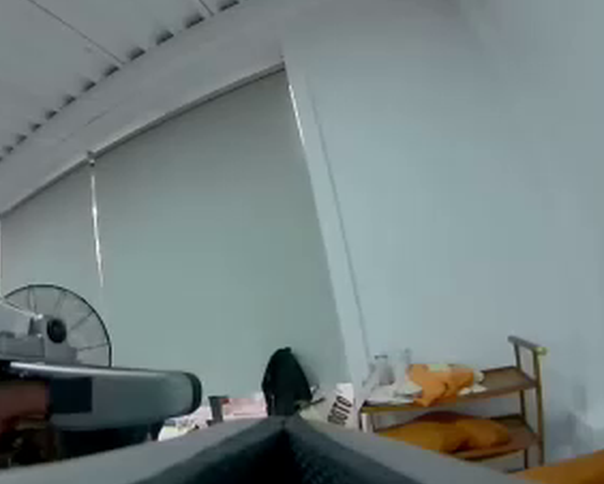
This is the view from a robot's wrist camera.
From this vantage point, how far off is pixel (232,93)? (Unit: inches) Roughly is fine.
83 in

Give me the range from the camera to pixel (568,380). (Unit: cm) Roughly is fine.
117 cm

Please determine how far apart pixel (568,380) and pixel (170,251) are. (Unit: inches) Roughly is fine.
93 in

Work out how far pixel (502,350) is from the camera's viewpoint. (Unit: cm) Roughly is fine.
129 cm

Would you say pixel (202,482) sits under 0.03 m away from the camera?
Nope

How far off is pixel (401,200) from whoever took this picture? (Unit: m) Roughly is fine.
1.52 m

